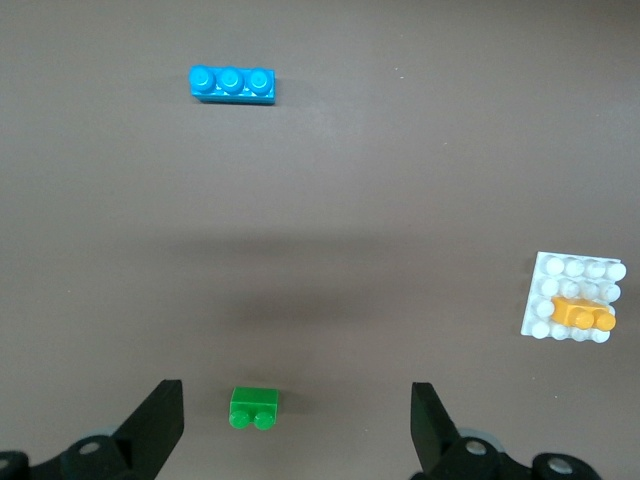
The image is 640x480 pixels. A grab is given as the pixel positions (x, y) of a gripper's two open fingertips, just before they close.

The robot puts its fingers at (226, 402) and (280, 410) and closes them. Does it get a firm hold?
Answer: Yes

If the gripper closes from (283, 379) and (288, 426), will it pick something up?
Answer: No

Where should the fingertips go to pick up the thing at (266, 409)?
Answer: [[223, 399], [283, 411]]

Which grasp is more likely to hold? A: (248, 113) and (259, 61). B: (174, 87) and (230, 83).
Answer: A

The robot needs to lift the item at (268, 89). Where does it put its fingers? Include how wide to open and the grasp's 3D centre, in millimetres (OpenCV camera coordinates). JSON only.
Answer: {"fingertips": [[235, 62], [235, 109]], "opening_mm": 53, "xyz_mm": [-104, -187, 457]}

